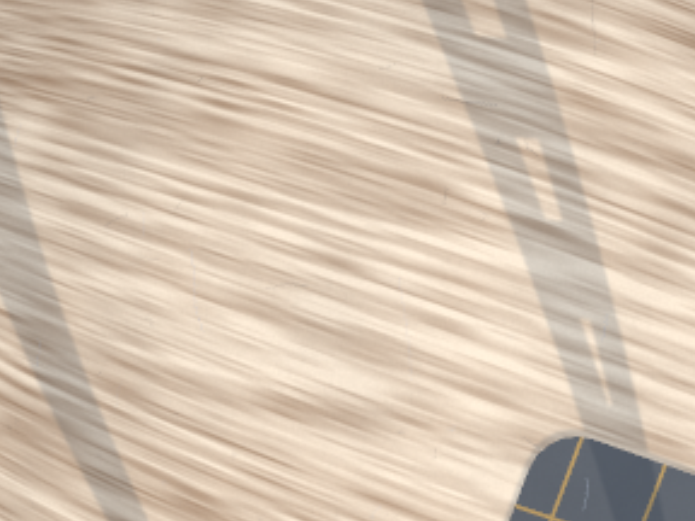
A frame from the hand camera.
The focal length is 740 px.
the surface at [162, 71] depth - 176 mm
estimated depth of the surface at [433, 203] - 159 mm
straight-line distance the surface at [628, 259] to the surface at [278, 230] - 77 mm
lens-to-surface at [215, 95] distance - 172 mm
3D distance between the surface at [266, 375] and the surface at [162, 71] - 79 mm
